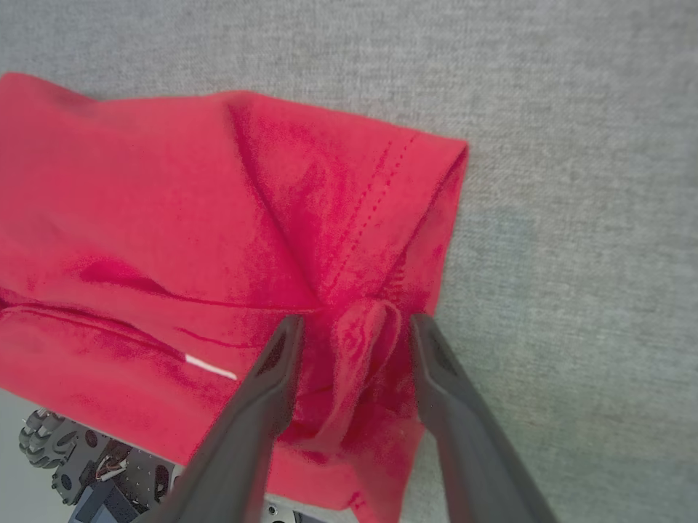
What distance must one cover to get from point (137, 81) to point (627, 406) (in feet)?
0.599

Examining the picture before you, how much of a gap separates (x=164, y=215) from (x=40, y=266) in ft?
0.229

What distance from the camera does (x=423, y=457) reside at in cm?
11.0

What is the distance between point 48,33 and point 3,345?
133 millimetres

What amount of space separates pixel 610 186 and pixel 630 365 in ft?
0.149

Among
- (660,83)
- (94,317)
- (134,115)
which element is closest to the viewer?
(660,83)

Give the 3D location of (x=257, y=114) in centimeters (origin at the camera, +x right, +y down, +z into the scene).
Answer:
(-2.7, -4.3, 10.8)

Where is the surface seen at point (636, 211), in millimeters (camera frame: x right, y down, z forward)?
(68, -12, 85)

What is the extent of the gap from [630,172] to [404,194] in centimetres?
5.3

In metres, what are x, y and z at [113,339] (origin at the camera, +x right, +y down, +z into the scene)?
(-0.090, 0.030, 0.134)

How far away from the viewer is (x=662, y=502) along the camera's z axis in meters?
0.088

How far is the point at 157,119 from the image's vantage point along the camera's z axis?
11.2 centimetres

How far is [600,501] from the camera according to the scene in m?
0.093

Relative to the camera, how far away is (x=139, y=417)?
0.137 meters

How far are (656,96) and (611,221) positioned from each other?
0.097ft

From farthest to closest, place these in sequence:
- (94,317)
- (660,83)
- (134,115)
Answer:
(94,317), (134,115), (660,83)

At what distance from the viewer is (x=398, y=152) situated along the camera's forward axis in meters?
0.099

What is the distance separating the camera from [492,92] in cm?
9.3

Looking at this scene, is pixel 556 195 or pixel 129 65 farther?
pixel 129 65

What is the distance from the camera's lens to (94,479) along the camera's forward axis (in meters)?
0.384

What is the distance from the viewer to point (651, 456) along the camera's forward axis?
0.290ft

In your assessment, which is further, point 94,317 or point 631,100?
point 94,317

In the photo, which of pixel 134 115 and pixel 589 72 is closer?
pixel 589 72
